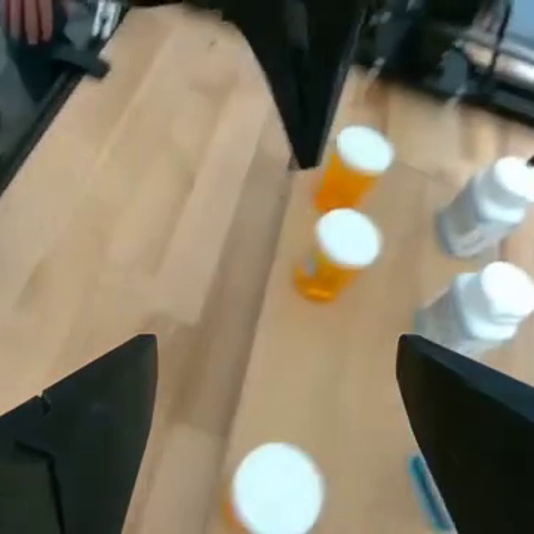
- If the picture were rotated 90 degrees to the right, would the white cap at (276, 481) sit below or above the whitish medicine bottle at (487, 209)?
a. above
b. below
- a
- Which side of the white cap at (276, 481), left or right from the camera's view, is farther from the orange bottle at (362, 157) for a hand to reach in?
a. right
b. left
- b
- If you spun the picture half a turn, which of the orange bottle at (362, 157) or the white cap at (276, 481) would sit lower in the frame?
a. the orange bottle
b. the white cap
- a
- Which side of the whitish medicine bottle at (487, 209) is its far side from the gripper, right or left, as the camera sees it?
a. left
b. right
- b
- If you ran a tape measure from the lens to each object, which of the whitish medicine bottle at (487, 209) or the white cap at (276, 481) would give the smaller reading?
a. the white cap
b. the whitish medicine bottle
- a
